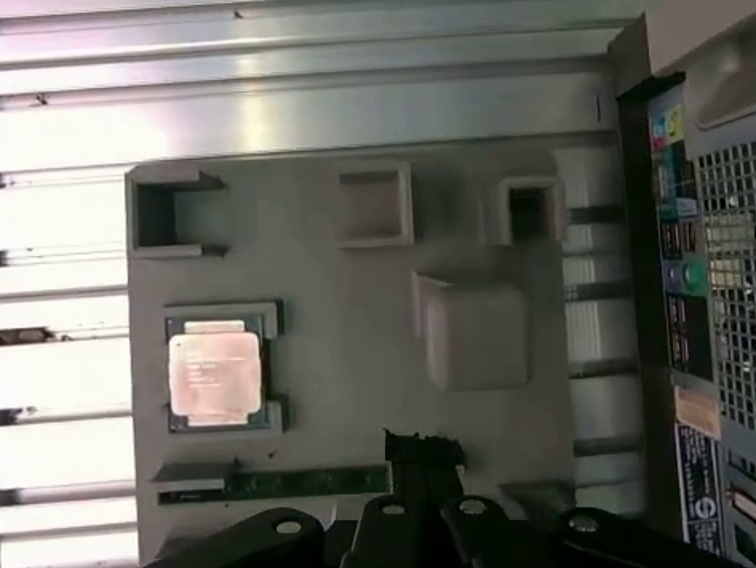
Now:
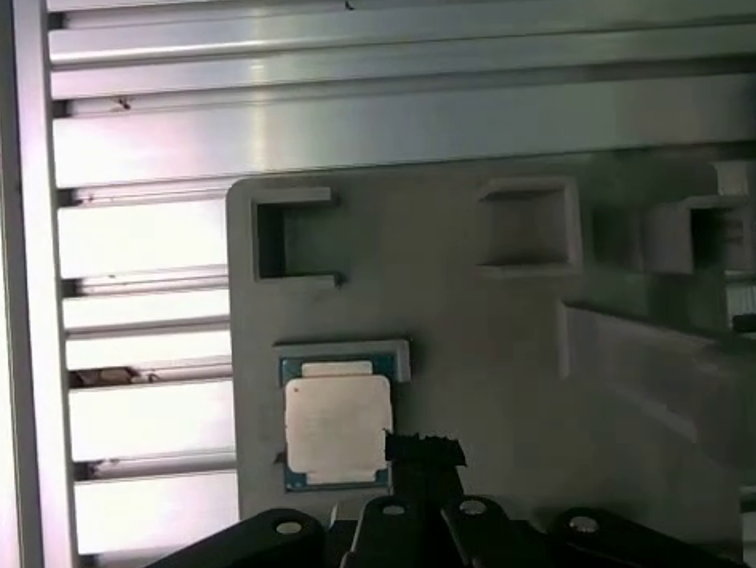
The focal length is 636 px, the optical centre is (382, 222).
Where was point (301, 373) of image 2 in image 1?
[183, 330]
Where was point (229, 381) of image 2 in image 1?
[127, 339]
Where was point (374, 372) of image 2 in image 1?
[246, 329]
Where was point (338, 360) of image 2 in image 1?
[215, 320]
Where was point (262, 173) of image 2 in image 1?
[159, 160]
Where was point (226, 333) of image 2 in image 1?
[125, 298]
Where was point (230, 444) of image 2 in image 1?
[127, 393]
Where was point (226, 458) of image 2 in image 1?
[125, 406]
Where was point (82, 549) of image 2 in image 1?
[0, 485]
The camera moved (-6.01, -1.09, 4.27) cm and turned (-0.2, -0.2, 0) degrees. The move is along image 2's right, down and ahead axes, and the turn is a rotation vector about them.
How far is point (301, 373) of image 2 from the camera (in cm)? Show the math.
Same point in image 1: (183, 330)
Lens distortion: small
Corrected for the turn = (183, 330) rotated by (0.2, 0.2, 0) degrees = (186, 328)
Shift in x = 186 - 301 = -115 px
Pixels from centre = 186 - 382 = -196 px
Depth = (focal length * move right - pixels from centre * move ahead) / shift = (636 * (-6.01) - (-196) * 4.27) / (-115) = (-3822.36 - (-836.92)) / (-115) = -2985.44 / (-115) = 26.0 cm
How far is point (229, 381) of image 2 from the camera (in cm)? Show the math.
Same point in image 1: (127, 339)
Lens distortion: small
Corrected for the turn = (127, 339) rotated by (0.2, 0.2, 0) degrees = (130, 337)
Shift in x = 130 - 229 = -99 px
Pixels from centre = 130 - 382 = -252 px
Depth = (focal length * move right - pixels from centre * move ahead) / shift = (636 * (-6.01) - (-252) * 4.27) / (-99) = (-3822.36 - (-1076.04)) / (-99) = -2746.32 / (-99) = 27.7 cm
